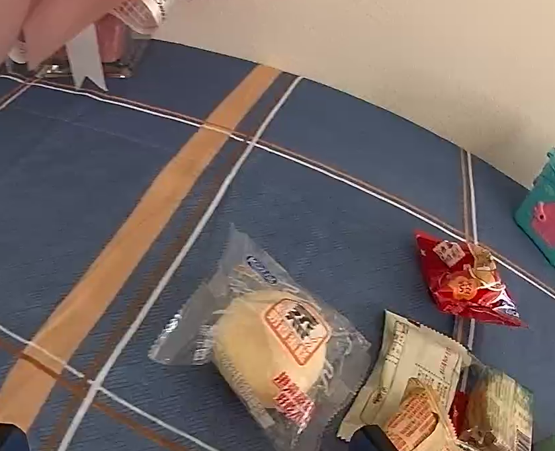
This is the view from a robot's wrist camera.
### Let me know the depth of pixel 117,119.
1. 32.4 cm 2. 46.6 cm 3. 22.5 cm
1

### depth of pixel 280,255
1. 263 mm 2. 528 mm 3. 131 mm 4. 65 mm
1

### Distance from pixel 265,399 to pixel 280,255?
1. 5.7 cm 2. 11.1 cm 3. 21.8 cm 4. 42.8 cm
2

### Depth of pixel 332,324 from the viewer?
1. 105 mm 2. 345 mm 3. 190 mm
3

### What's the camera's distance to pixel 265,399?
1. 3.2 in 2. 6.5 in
2

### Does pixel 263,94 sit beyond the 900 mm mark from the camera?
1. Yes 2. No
2

